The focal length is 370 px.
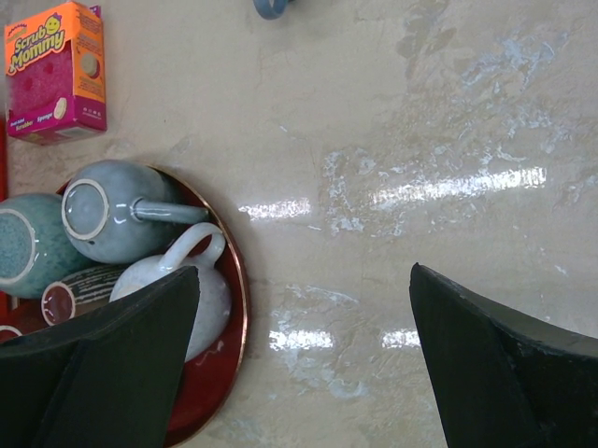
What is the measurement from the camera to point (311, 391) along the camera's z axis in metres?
0.337

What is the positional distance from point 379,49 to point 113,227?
0.274 m

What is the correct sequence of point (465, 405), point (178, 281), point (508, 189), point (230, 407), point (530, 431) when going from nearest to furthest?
point (530, 431), point (465, 405), point (178, 281), point (508, 189), point (230, 407)

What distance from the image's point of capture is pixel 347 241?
328mm

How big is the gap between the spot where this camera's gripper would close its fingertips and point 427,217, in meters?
0.189

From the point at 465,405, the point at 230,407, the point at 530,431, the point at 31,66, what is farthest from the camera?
the point at 31,66

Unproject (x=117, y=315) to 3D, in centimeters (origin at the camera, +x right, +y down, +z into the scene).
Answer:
(-4.8, 2.2, 9.3)

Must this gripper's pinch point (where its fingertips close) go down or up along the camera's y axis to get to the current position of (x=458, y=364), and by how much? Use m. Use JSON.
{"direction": "down", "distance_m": 0.019}

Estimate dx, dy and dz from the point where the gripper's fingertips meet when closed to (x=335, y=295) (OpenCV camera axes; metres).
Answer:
(0.028, 0.041, 0.181)

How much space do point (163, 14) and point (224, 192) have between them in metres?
0.215

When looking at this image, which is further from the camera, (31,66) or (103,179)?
(31,66)

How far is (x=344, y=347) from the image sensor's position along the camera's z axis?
0.327 meters

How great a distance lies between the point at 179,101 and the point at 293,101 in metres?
0.130

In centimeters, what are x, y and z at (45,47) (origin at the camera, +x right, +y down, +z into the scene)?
(-28.5, -20.0, 39.7)

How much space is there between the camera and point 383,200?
31.8 centimetres

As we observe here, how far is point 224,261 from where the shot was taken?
35.1 cm

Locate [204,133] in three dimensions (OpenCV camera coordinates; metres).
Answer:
(-0.105, -0.099, 0.378)

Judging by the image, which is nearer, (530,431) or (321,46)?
(530,431)

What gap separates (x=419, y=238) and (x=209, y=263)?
7.28 inches

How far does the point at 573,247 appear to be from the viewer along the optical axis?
27.2cm

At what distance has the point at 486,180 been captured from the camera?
0.956 ft

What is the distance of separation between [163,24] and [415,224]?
0.343m

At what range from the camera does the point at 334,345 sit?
1.085 ft

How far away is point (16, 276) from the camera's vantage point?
0.334 meters

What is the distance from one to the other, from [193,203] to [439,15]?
275mm

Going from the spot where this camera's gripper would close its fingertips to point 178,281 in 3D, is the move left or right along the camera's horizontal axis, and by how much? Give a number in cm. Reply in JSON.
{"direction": "left", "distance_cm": 4.3}
